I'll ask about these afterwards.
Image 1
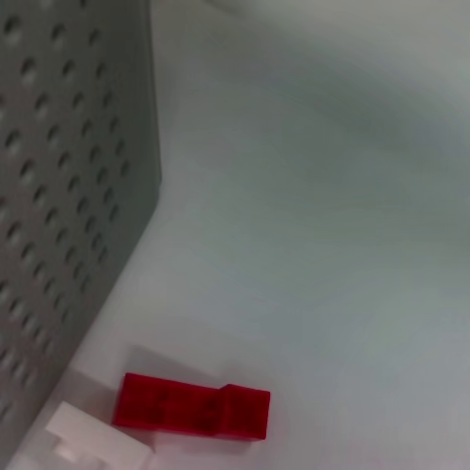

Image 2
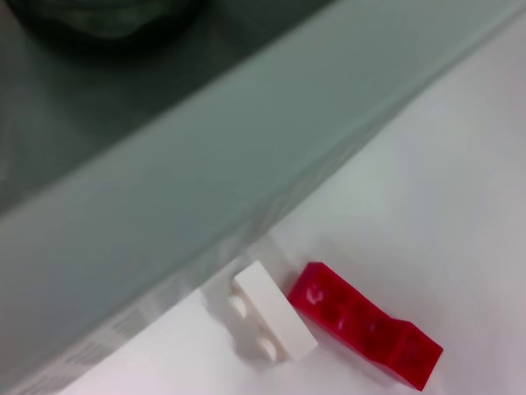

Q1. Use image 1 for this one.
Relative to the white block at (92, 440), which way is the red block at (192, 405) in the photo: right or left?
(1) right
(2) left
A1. 1

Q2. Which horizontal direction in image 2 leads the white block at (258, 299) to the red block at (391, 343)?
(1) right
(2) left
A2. 1

